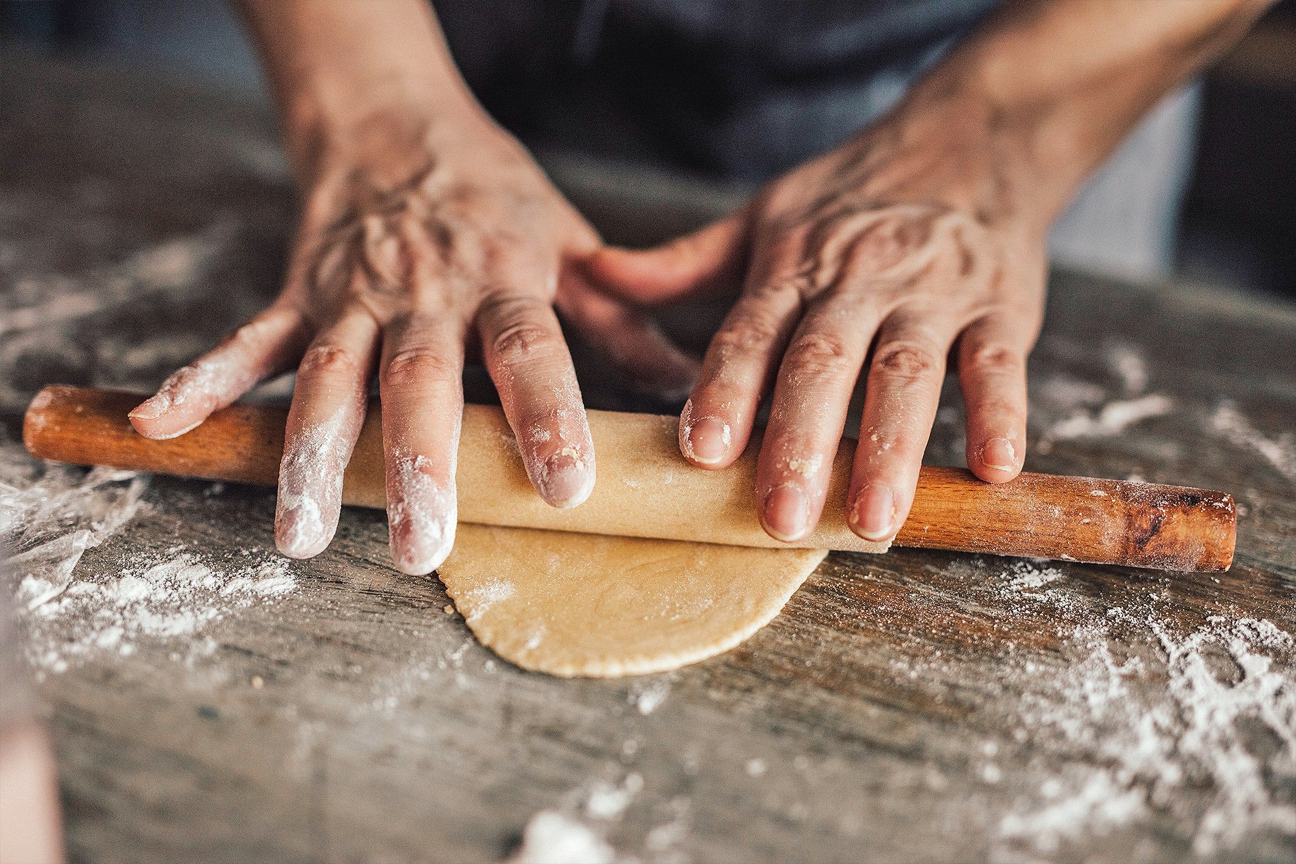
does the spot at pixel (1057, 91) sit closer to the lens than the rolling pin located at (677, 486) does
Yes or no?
no
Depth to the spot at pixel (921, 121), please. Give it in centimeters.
40.4 cm
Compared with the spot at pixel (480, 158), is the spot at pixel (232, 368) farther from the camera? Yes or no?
no
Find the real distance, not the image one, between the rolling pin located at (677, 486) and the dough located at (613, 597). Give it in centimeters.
3.4 cm
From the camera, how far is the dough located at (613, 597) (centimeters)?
28.0 cm
